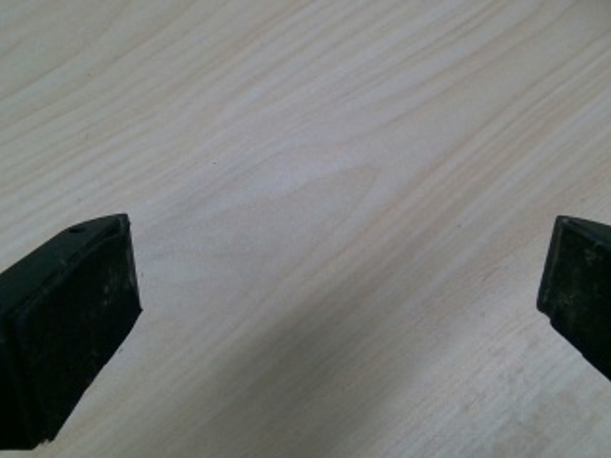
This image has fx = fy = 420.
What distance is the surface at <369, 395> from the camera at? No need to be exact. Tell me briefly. 14 cm or so.
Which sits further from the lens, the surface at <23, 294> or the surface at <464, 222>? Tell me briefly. Looks like the surface at <464, 222>.
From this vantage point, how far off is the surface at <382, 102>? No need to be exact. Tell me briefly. 18 cm, roughly.
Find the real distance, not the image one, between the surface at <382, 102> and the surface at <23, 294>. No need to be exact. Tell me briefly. Around 15 cm.
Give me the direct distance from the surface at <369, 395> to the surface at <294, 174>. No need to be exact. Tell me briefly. Somewhere around 9 cm.
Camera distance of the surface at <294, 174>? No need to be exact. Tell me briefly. It's 17 cm away.
